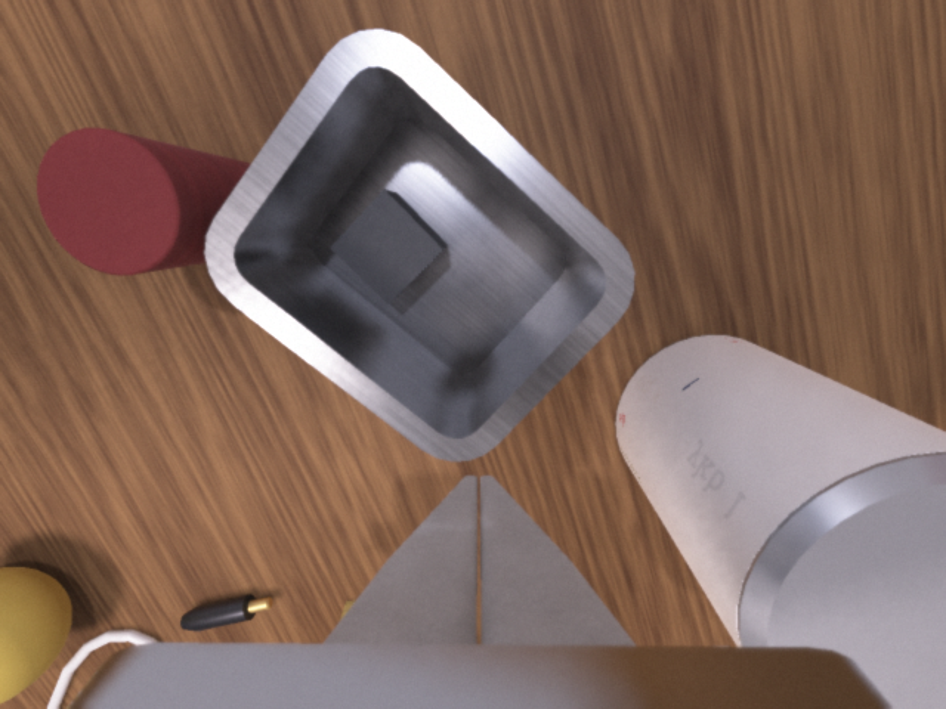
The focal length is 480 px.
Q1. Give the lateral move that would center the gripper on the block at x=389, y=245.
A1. 3.0 cm left.

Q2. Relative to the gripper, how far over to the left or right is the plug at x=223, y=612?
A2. 12.2 cm left.

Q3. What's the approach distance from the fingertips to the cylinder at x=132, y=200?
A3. ~2.1 cm.

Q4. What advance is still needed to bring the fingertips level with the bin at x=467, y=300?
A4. ~8.7 cm.

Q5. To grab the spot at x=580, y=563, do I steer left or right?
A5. Right.

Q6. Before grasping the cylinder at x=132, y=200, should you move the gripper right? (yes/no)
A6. No.

